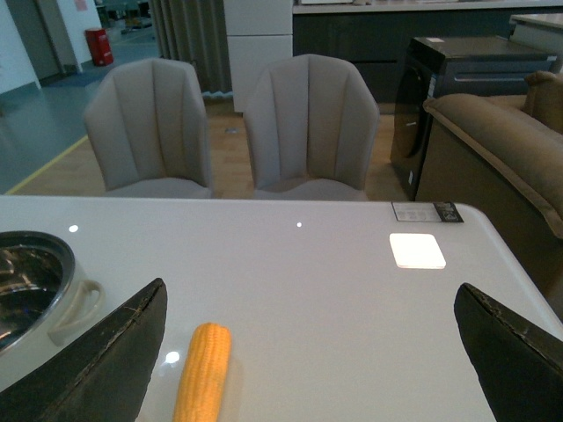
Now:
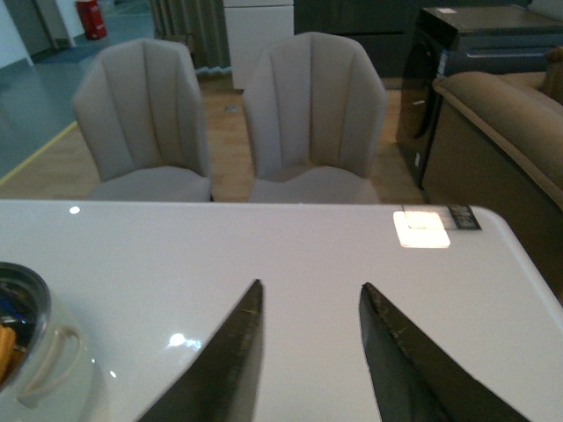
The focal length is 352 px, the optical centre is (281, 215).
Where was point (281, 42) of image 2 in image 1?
[280, 62]
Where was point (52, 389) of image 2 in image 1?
[76, 330]
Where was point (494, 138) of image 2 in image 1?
[480, 152]
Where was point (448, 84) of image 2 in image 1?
[437, 105]
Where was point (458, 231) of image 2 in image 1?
[443, 223]
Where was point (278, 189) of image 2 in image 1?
[276, 199]
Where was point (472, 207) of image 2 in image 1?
[455, 204]
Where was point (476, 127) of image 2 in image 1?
[464, 144]
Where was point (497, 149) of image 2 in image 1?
[483, 163]
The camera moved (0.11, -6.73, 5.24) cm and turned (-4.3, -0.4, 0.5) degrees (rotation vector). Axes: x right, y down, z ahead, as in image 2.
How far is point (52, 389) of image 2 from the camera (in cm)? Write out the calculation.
Same point in image 1: (76, 330)
Lens distortion: small
Without the rotation = (76, 330) rotated by (4.3, 0.4, -0.5) degrees = (84, 303)
Shift in y = 303 - 389 = -86 px
Pixels from centre = 303 - 215 = 88 px
Depth = (focal length * move down - pixels from centre * move ahead) / shift = (352 * (-6.73) - 88 * 5.24) / (-86) = (-2368.96 - 461.12) / (-86) = -2830.08 / (-86) = 32.9 cm
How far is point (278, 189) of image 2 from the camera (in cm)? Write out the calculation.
Same point in image 1: (276, 199)
Lens distortion: small
Without the rotation = (276, 199) rotated by (4.3, 0.4, -0.5) degrees = (278, 172)
Shift in y = 172 - 189 = -17 px
Pixels from centre = 172 - 215 = -43 px
Depth = (focal length * move down - pixels from centre * move ahead) / shift = (352 * (-6.73) - (-43) * 5.24) / (-17) = (-2368.96 - (-225.32)) / (-17) = -2143.64 / (-17) = 126.1 cm
